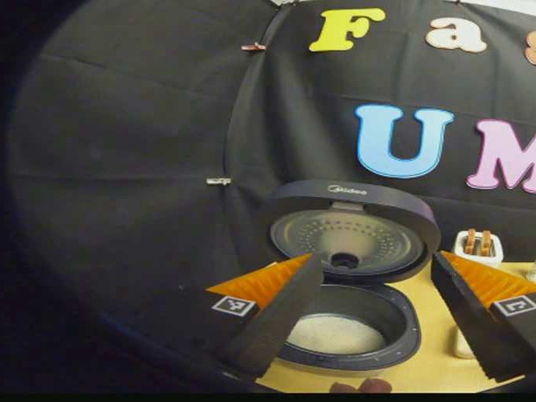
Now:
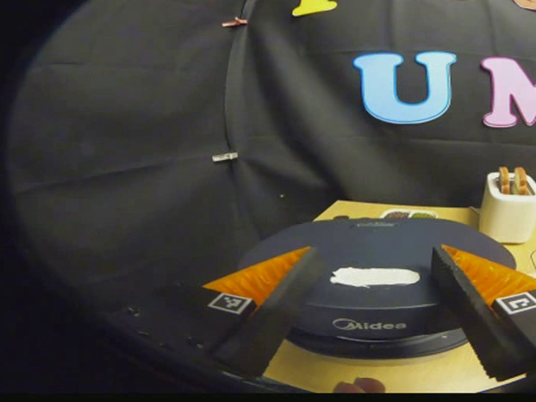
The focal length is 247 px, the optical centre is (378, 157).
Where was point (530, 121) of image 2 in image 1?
[511, 185]
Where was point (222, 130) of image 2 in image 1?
[221, 155]
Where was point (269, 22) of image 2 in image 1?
[286, 53]
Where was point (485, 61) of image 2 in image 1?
[480, 122]
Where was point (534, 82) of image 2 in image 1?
[524, 147]
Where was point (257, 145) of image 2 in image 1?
[251, 175]
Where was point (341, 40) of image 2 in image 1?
[348, 84]
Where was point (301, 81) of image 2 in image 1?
[303, 120]
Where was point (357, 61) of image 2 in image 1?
[359, 109]
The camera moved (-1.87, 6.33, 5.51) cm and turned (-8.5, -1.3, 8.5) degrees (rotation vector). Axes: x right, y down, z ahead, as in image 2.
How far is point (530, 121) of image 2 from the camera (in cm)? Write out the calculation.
Same point in image 1: (511, 185)
Lens distortion: too large to triangulate
Depth by eye ≈ 71.8 cm
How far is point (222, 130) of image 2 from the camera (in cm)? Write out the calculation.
Same point in image 1: (221, 155)
Lens distortion: too large to triangulate
Depth by eye ≈ 87.7 cm
